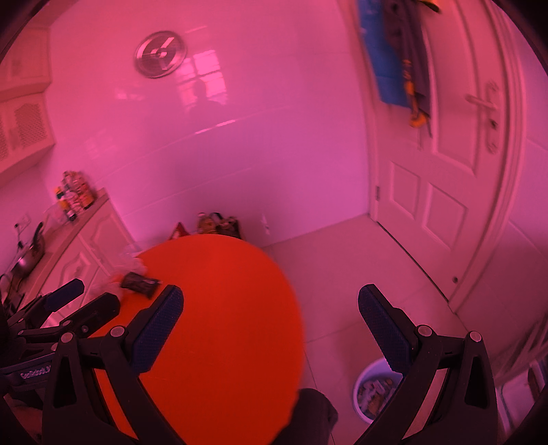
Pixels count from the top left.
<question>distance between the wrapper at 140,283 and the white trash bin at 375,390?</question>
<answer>83.2cm</answer>
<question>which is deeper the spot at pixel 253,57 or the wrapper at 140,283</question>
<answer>the spot at pixel 253,57</answer>
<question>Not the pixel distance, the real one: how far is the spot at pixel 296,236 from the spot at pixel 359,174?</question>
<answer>59.8cm</answer>
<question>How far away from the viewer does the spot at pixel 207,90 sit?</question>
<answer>85.9cm</answer>
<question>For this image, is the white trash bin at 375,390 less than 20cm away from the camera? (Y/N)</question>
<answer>N</answer>
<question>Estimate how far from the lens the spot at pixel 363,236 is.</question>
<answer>129.2cm</answer>
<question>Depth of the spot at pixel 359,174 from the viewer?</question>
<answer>126.4cm</answer>
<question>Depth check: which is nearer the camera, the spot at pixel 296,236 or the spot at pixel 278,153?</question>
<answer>the spot at pixel 278,153</answer>
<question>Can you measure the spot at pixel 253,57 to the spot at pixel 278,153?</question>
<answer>54.8cm</answer>
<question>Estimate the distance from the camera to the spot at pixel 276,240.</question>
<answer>142.7cm</answer>
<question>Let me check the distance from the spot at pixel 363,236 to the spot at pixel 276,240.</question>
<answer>58.5cm</answer>
